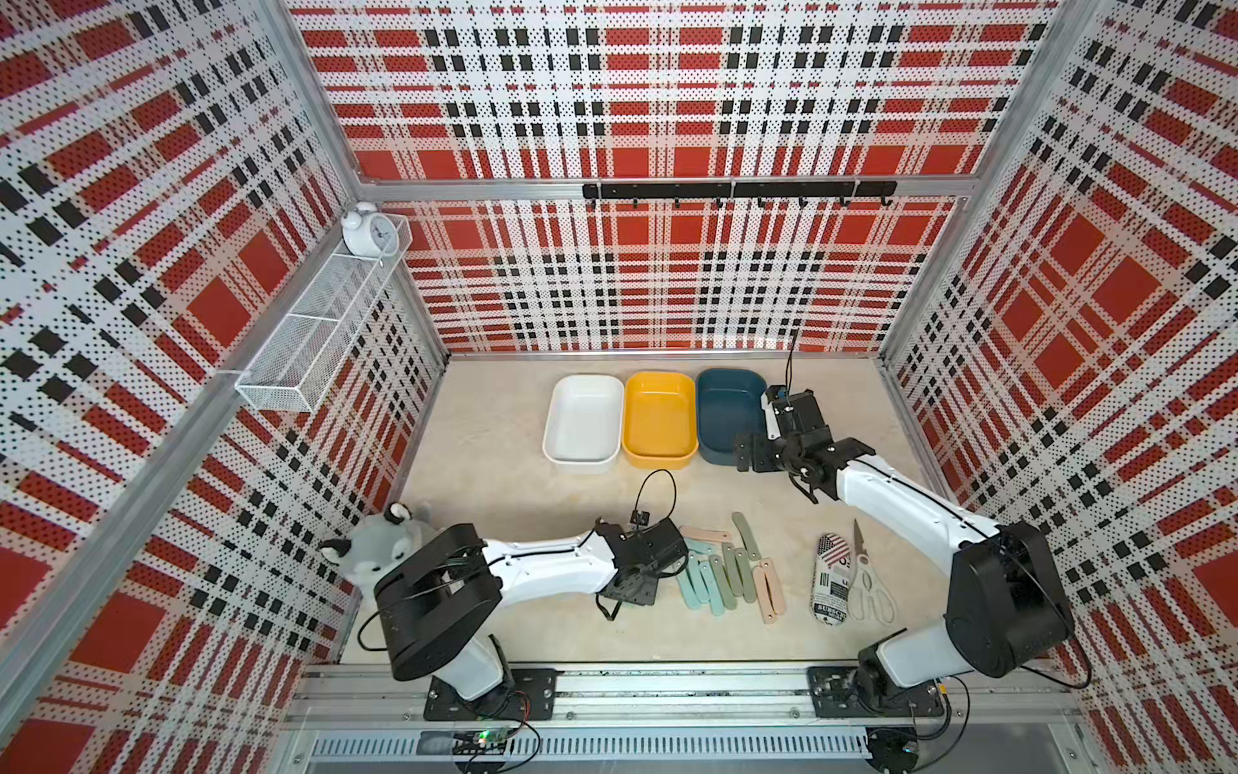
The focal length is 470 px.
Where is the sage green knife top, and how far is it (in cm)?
(737, 518), 95.3 cm
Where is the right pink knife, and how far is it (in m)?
(771, 598), 0.840 m
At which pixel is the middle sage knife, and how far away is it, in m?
(730, 564), 0.881 m
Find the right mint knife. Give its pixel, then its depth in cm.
(717, 607), 83.5 cm
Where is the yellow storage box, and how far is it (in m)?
(659, 428), 1.085 m
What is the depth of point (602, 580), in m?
0.583
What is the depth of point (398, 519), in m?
0.721
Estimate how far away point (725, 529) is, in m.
0.935
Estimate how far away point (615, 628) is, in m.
0.817
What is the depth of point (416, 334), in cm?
116.7
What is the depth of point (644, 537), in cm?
68.8
